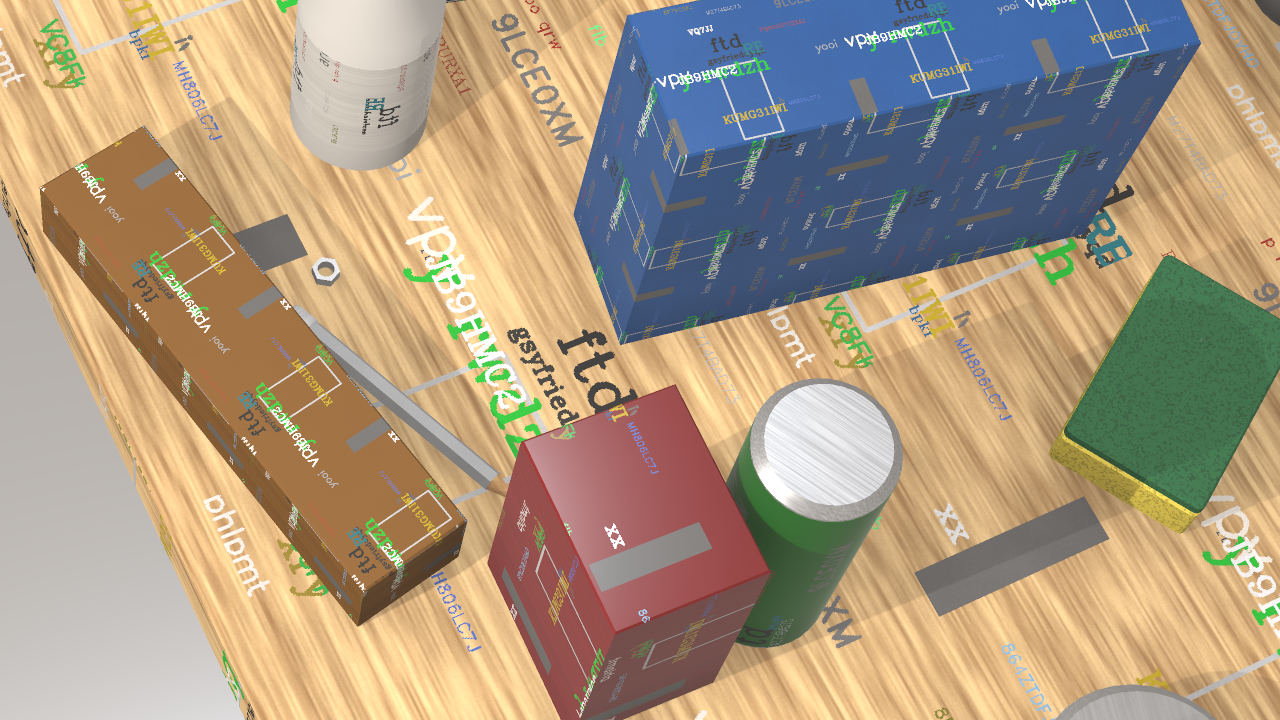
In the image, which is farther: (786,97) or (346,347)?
(346,347)

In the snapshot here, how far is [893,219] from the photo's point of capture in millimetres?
1093

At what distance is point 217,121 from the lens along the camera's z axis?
1134 mm

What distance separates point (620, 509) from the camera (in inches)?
37.87

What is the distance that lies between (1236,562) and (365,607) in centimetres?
34.4

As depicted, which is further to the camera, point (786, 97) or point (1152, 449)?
point (1152, 449)

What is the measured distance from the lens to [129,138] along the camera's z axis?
3.551ft

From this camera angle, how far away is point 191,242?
1068mm

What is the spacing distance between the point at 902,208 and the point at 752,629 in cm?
17.1

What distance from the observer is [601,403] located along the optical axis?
1.106 metres

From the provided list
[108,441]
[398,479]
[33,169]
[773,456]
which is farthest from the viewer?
[108,441]

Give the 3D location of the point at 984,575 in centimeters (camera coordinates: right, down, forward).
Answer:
(13.3, 8.3, 109.9)

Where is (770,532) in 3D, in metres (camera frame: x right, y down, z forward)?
(0.045, 0.059, 0.977)

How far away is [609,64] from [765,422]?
259 mm

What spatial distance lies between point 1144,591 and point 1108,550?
21mm

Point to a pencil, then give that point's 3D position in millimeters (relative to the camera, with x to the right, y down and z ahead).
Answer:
(407, 409), at (-88, 19, 1083)

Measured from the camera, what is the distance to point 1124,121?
1080mm

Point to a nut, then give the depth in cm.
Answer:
[326,264], 111.1 cm

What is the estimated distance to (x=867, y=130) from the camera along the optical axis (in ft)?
3.323
